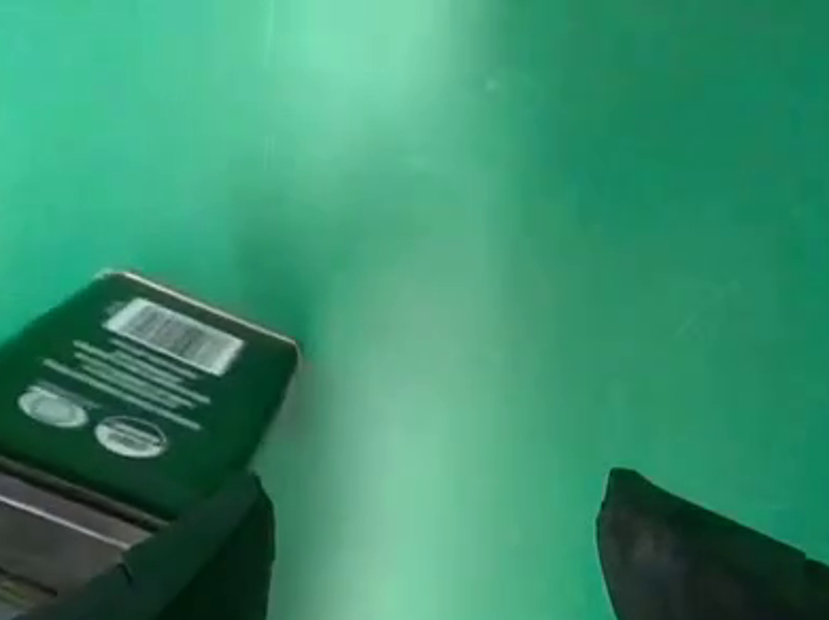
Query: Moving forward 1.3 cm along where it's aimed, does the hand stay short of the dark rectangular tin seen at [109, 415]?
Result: Yes
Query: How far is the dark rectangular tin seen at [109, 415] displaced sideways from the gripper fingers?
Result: In the left-right direction, the dark rectangular tin seen at [109, 415] is displaced from the claw by 6.0 cm left.
